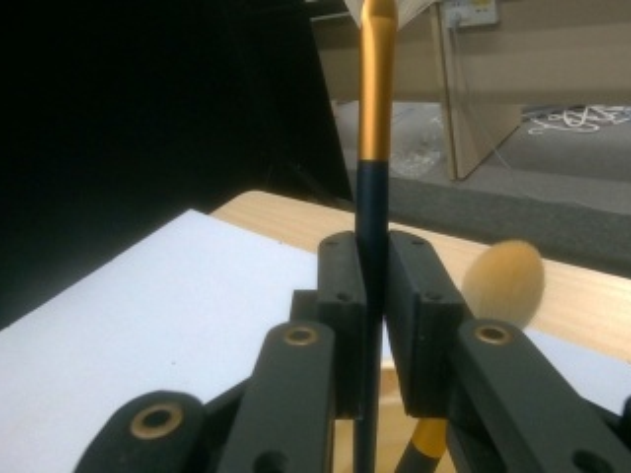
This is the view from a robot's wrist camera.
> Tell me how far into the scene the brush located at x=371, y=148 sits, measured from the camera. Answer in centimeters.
The camera is 8.5 centimeters from the brush located at x=371, y=148.
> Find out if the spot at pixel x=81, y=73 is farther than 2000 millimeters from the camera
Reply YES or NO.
NO
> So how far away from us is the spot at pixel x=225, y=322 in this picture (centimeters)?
Approximately 38.9 centimeters.
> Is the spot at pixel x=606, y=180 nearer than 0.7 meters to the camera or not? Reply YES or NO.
NO
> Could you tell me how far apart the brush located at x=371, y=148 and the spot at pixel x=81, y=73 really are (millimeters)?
Estimated: 945 millimeters.
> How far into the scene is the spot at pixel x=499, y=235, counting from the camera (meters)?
The spot at pixel x=499, y=235 sits about 1.485 meters away.
